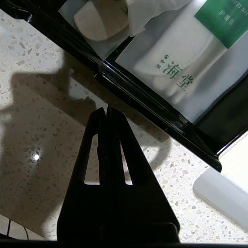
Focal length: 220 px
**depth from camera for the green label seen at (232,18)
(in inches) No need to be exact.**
It's 5 in away.

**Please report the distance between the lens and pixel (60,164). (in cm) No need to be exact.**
18 cm, roughly.

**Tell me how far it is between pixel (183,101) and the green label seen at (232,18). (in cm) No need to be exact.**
The distance is about 5 cm.

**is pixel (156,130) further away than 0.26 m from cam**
nope

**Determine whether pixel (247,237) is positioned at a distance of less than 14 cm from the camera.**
nope

